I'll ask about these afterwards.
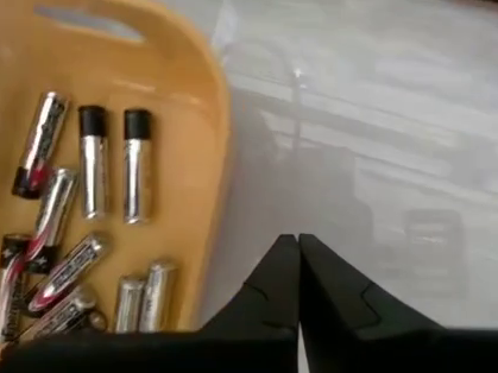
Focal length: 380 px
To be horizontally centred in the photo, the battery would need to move right.
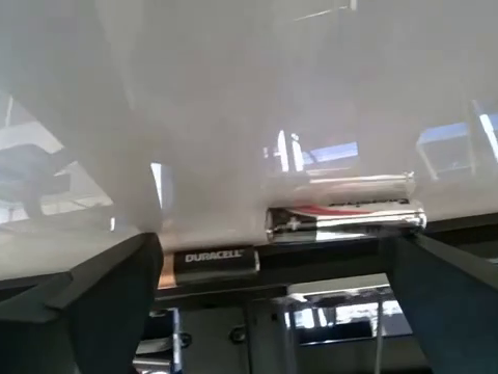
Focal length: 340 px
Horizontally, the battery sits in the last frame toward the right.
